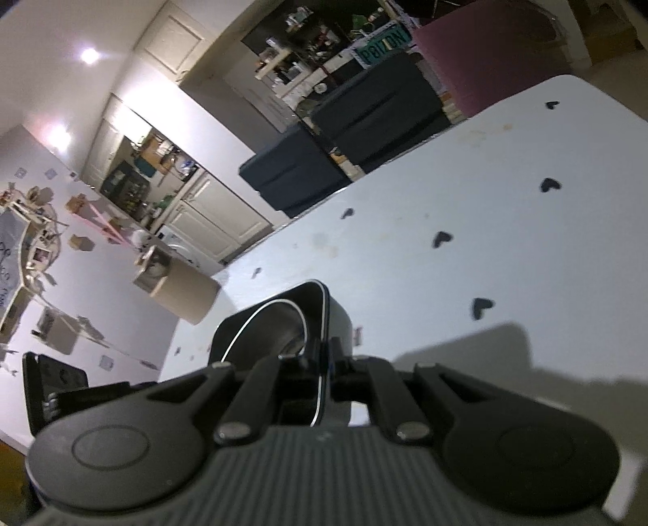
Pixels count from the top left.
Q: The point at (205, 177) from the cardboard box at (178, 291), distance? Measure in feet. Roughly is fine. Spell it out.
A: six feet
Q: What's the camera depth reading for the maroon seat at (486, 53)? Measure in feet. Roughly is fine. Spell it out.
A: three feet
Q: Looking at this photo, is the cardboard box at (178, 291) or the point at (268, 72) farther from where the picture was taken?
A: the point at (268, 72)
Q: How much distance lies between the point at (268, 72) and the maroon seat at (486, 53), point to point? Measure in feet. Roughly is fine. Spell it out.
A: four feet
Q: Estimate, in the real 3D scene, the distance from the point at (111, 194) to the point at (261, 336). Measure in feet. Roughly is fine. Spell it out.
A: eleven feet
